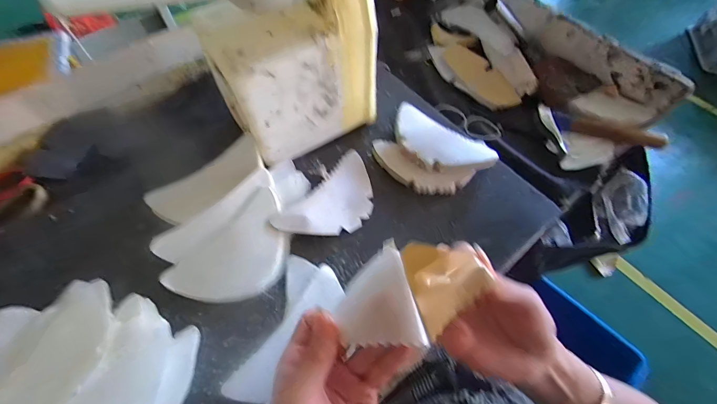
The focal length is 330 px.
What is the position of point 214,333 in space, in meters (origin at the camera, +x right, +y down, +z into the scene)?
(-0.148, 0.135, 0.344)

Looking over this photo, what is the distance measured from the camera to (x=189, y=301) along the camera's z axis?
356 millimetres

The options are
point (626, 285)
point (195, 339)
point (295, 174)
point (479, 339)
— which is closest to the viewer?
point (479, 339)

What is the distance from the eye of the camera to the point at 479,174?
44.8 centimetres

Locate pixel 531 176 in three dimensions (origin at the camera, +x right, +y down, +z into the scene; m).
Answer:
(0.236, -0.035, 0.456)

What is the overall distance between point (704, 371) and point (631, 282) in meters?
0.366

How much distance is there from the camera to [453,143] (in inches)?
17.59

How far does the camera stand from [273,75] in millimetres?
336

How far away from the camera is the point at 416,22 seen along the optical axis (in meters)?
0.657

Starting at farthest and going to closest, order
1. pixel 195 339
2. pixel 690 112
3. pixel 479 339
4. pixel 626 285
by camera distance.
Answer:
1. pixel 690 112
2. pixel 626 285
3. pixel 195 339
4. pixel 479 339

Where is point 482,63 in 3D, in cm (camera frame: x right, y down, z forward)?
(21.1, -23.5, 56.7)

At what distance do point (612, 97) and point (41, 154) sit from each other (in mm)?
845

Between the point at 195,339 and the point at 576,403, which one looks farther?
the point at 195,339

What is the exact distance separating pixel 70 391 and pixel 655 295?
1688 millimetres

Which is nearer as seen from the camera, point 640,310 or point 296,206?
point 296,206

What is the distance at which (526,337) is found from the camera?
0.849 feet

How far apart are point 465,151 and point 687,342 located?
56.50 inches

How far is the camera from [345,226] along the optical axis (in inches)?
15.83

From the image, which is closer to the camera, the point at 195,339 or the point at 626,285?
the point at 195,339

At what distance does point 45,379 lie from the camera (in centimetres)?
29.2

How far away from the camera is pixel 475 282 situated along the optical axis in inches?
9.11

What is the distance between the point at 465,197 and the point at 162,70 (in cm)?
49.2

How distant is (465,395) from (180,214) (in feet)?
1.343
